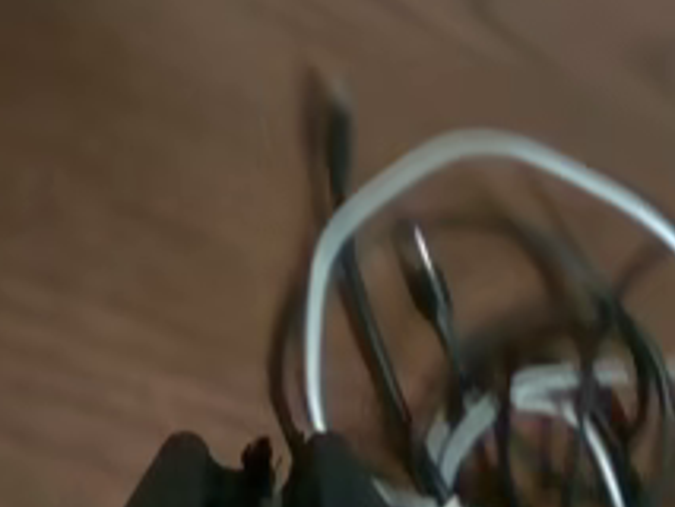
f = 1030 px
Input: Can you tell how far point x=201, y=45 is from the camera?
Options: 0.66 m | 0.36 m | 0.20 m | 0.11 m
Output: 0.36 m
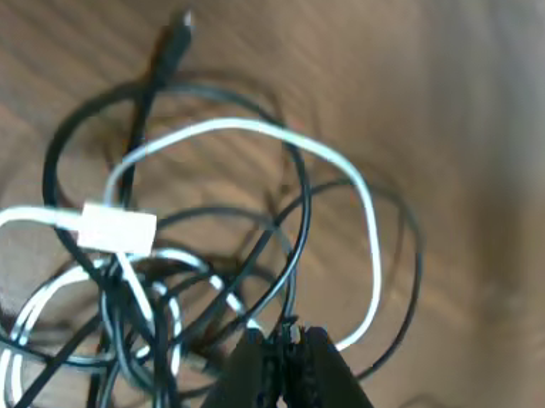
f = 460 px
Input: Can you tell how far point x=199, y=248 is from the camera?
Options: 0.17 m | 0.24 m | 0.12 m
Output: 0.24 m
